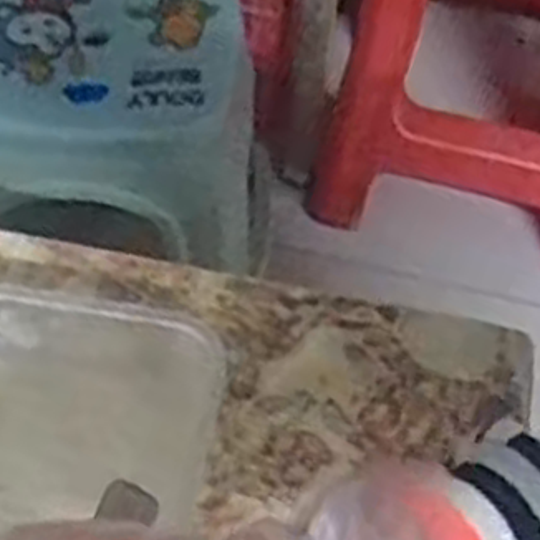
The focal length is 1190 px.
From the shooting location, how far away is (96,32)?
1.009m

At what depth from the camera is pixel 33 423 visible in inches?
19.57

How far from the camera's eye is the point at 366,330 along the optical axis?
57.3 centimetres

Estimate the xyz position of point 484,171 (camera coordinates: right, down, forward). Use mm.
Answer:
(213, -98, 1187)

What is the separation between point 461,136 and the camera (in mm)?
1166

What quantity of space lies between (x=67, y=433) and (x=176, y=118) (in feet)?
1.622

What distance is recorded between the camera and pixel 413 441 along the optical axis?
21.09 inches

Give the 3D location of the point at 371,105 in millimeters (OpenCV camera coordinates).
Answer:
(101, -164, 1179)

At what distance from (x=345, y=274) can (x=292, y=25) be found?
27.8 cm

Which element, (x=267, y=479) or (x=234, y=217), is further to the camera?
(x=234, y=217)

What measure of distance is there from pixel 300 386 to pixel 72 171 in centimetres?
45.3

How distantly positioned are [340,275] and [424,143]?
7.08 inches

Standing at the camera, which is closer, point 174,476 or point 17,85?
point 174,476

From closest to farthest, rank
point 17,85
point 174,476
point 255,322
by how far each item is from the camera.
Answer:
point 174,476 → point 255,322 → point 17,85

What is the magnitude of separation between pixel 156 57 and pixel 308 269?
362 millimetres

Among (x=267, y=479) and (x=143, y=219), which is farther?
(x=143, y=219)

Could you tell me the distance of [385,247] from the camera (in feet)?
4.096

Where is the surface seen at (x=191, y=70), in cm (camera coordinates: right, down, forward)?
(-6.6, -16.8, 99.2)

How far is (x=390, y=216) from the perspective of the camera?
1.241m

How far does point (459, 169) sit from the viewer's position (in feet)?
3.902

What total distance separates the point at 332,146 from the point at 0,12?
373 mm

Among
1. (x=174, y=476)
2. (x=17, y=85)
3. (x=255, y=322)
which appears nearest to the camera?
(x=174, y=476)

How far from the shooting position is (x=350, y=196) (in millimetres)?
1246
